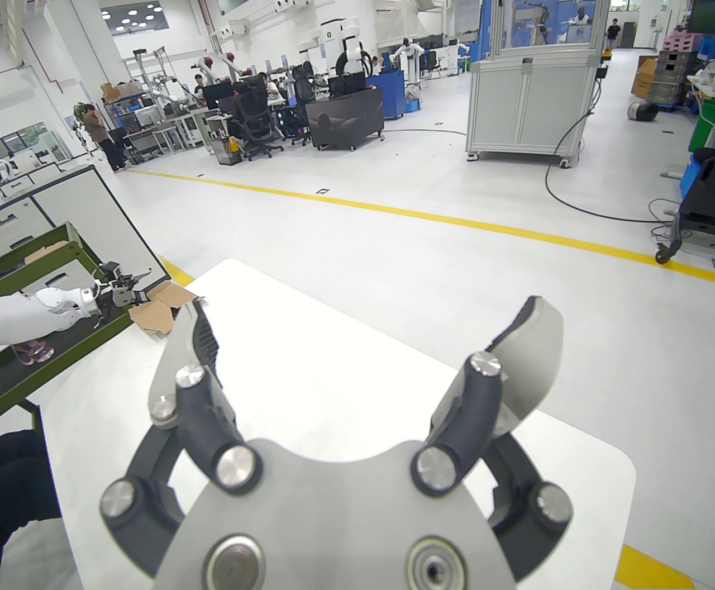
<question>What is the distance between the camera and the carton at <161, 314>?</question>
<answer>0.667 m.</answer>
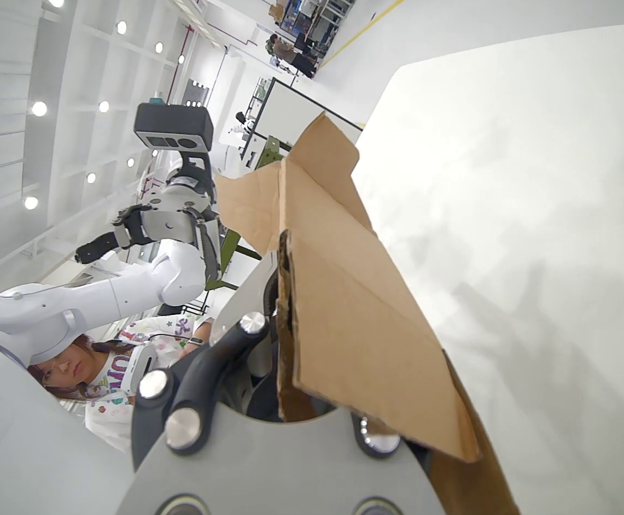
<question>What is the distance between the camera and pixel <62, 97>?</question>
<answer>3.357 m.</answer>
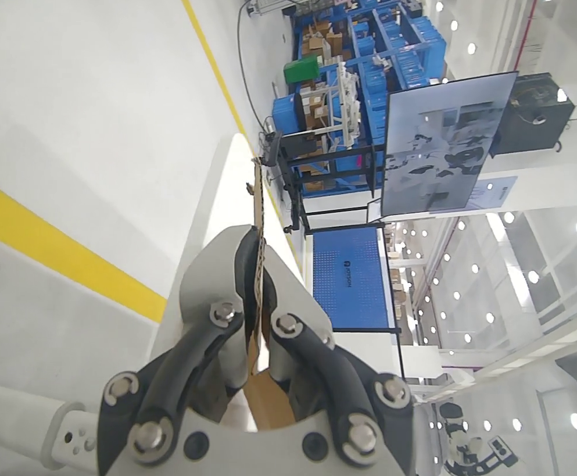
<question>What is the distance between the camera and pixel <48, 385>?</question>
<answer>0.561 m.</answer>
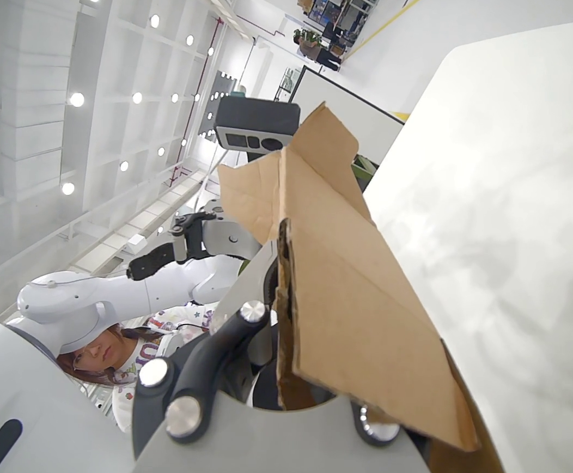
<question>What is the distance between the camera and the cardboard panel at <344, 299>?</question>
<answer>0.074 m.</answer>
